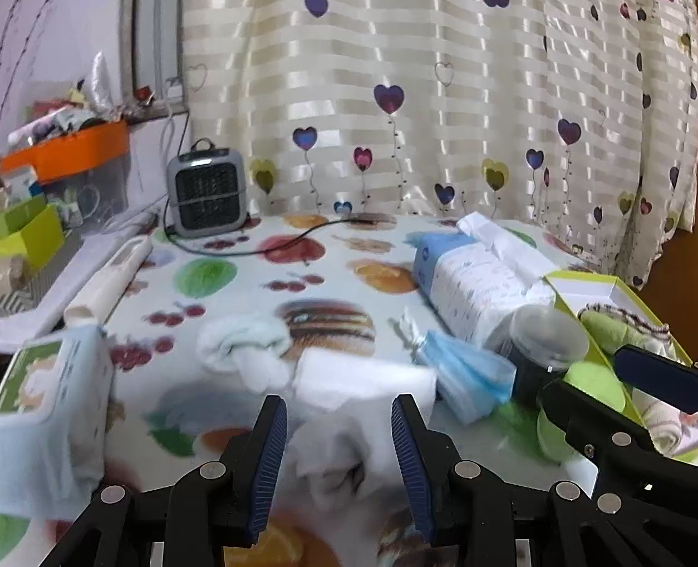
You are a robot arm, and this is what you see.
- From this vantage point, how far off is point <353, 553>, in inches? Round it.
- About 6 inches.
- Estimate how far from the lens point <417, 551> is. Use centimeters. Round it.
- Approximately 15 centimeters.
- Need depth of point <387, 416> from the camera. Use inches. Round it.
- Point <387, 416> sits about 7 inches away.
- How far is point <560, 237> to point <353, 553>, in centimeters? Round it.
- About 93 centimeters apart.
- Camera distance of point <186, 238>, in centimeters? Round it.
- Point <186, 238> sits about 50 centimeters away.
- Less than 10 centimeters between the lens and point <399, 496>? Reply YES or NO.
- NO.
